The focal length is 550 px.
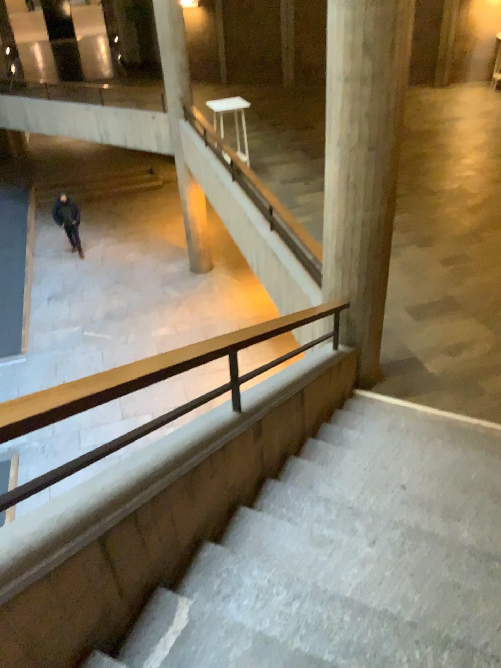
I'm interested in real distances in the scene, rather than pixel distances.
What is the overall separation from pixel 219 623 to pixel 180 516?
402mm

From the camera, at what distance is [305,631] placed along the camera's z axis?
194cm

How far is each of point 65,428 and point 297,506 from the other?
1.45m

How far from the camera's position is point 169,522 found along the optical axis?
6.74 feet

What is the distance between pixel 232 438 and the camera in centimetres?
249

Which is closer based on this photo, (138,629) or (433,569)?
(138,629)

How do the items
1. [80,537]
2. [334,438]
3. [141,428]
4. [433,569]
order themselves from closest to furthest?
[80,537], [141,428], [433,569], [334,438]

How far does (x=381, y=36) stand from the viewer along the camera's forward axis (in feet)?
11.0

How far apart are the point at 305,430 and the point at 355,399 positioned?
1.22m

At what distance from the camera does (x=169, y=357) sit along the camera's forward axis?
201cm

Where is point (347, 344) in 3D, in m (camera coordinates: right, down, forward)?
(0.79, 0.14, 4.50)

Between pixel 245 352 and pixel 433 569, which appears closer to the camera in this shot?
pixel 433 569

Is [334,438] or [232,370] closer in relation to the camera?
[232,370]

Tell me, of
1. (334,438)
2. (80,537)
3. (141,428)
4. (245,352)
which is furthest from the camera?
(334,438)

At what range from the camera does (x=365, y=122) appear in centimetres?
369

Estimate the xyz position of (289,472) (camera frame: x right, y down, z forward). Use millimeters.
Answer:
(226, 817, 3111)

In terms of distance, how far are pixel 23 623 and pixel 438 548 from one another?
6.12ft

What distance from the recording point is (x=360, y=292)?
4.38 metres

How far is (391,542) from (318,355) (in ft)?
5.05

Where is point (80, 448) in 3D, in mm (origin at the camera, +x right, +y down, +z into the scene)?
(-514, 372, 1688)

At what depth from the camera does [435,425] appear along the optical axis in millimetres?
4230

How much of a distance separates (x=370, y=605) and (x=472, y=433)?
7.68ft

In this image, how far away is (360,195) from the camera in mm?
3979
